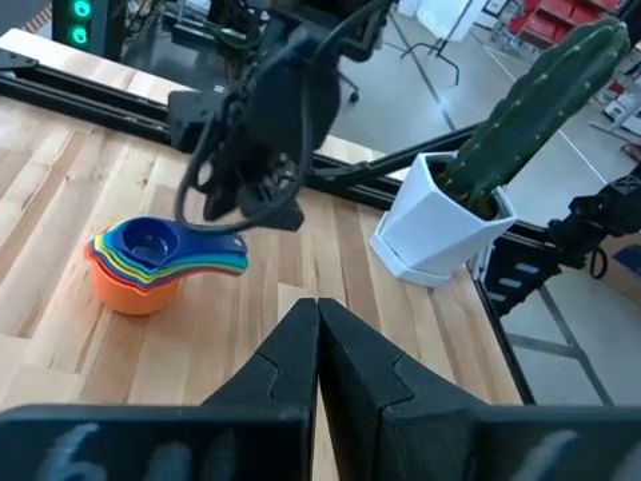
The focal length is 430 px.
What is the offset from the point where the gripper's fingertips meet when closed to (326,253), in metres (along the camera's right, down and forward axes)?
(0.007, -0.003, 0.476)

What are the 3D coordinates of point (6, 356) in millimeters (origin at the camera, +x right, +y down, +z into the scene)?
(-255, 94, 325)

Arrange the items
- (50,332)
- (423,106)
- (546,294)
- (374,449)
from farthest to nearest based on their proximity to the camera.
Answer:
(423,106), (546,294), (50,332), (374,449)

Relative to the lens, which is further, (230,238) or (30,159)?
(30,159)

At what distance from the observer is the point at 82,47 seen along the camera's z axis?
1.865 m

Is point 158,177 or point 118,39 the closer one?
point 158,177

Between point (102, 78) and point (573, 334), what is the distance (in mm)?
2467

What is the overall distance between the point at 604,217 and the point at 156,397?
0.774 m

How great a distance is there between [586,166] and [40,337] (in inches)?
194.54

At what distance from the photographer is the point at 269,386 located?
6.2 cm

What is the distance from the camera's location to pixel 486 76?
5001 millimetres

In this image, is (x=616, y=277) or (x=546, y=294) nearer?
(x=546, y=294)

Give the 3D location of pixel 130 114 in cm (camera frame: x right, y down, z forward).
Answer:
(-26.9, -17.8, 58.7)

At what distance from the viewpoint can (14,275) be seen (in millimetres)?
372

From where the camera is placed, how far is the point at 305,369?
6.8 cm

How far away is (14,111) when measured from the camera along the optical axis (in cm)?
51.6

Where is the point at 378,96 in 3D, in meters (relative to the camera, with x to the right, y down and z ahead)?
(0.441, -1.115, 3.416)

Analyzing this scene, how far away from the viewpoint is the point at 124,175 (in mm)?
524

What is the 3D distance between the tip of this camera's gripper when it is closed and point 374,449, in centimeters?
4.8

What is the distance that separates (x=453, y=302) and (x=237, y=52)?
7.843ft

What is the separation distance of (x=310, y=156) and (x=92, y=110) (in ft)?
1.351

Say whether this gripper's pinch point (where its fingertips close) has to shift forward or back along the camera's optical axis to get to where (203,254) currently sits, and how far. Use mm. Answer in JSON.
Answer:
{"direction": "forward", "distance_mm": 268}

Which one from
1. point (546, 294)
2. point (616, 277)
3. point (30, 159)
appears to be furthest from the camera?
point (616, 277)

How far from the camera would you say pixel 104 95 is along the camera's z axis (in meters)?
0.593

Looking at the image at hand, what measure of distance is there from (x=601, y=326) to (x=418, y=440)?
115.06 inches

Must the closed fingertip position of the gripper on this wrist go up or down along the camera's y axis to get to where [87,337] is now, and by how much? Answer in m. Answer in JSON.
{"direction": "down", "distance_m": 0.066}

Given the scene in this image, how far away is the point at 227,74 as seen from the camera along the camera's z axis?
2602mm
